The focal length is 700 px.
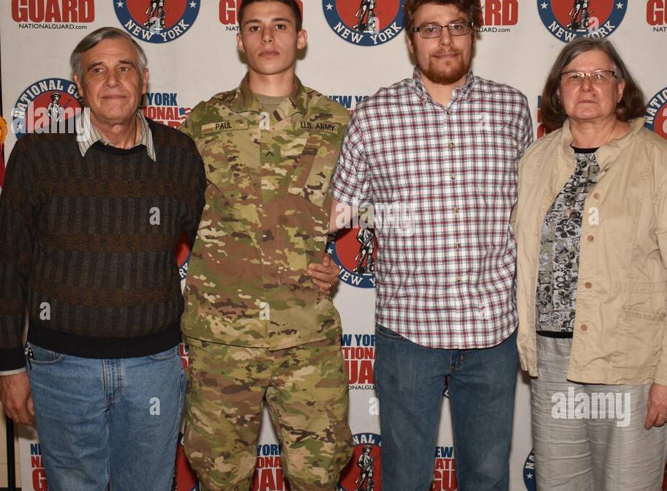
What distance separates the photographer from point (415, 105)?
7.73 ft

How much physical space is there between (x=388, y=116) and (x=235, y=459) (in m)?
1.27

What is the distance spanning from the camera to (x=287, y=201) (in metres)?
2.40

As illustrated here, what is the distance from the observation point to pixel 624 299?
6.88ft

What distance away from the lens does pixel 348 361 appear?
333cm

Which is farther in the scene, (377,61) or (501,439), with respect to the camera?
(377,61)

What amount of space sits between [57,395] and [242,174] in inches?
35.3

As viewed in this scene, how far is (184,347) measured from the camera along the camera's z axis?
336 cm

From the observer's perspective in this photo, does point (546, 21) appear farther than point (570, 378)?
Yes

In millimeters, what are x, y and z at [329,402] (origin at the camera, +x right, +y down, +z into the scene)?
(-13, 535, 2397)

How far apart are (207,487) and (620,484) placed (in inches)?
53.0

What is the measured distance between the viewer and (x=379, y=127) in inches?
92.6

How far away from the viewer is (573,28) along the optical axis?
3131 millimetres

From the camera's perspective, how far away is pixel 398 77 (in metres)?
3.23

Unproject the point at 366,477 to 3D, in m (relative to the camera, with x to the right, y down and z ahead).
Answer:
(0.16, 1.11, 3.33)

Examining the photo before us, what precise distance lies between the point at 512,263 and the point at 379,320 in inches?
19.4

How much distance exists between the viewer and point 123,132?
7.26ft

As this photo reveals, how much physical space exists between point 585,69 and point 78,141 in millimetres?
1586

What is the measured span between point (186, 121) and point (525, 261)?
1.29m

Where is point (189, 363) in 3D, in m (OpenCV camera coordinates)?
(-0.49, 0.40, 2.41)

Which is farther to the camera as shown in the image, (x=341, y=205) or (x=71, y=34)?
(x=71, y=34)
